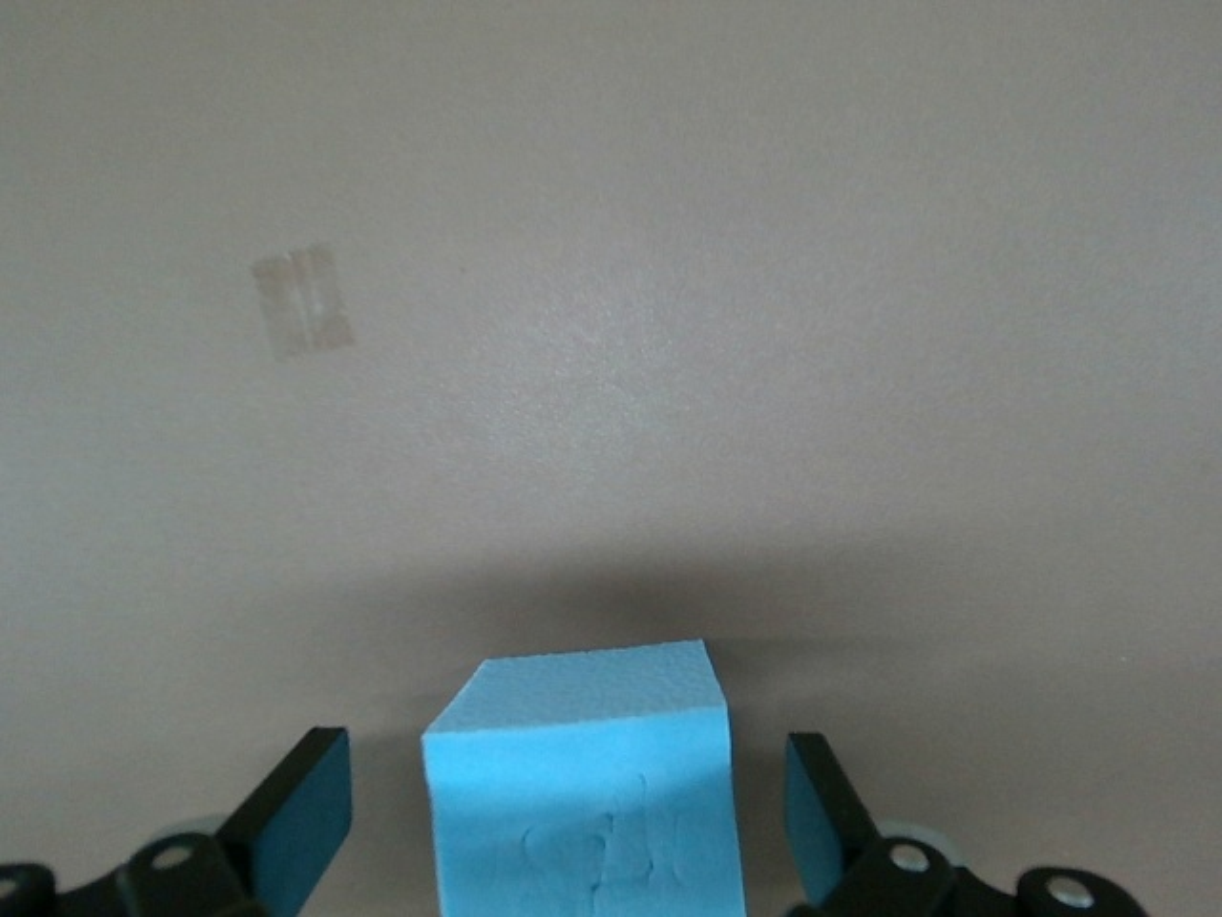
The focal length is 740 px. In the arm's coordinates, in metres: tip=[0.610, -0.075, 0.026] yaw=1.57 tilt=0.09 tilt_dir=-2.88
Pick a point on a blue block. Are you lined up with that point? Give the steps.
Blue block: pixel (583, 795)
Where the gripper would land: (570, 746)
Offset right in the image ~ 0.005 m
Offset up in the image ~ 0.004 m
Image right, in the arm's axes = (cos(yaw), sin(yaw)) = (cos(1.57), sin(1.57)) = (0.001, 1.000)
Image up, in the arm's axes = (-sin(yaw), cos(yaw)) = (-1.000, 0.001)
Move = offset right * image right + offset up * image up = 0.005 * (0.001, 1.000) + 0.004 * (-1.000, 0.001) = (-0.004, 0.005) m
New position = tip + move = (0.610, -0.075) + (-0.004, 0.005) = (0.606, -0.070) m
Length of the move = sqrt((-0.004)**2 + 0.005**2) = 0.006 m
Lined up (within 0.02 m)? 0.006 < 0.02, so yes
